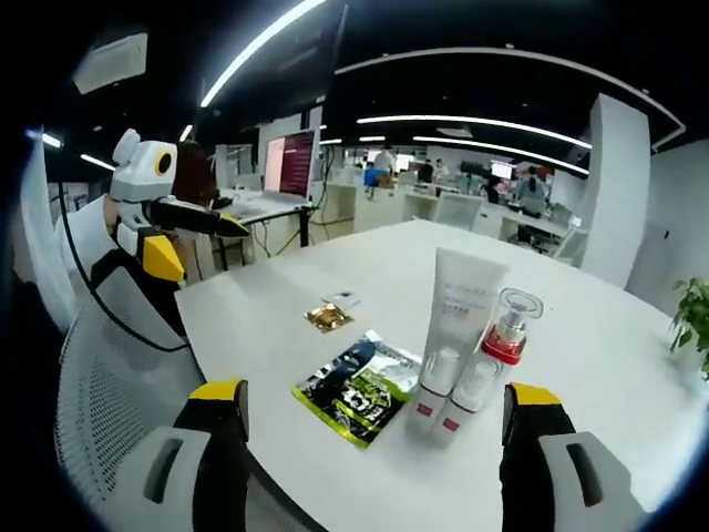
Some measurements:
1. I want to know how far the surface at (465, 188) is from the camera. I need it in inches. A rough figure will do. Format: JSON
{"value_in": 175}
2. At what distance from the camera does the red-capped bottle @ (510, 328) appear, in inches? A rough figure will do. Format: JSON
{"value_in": 6}
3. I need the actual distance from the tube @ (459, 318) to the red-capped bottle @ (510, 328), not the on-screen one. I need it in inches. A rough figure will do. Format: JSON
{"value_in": 2}
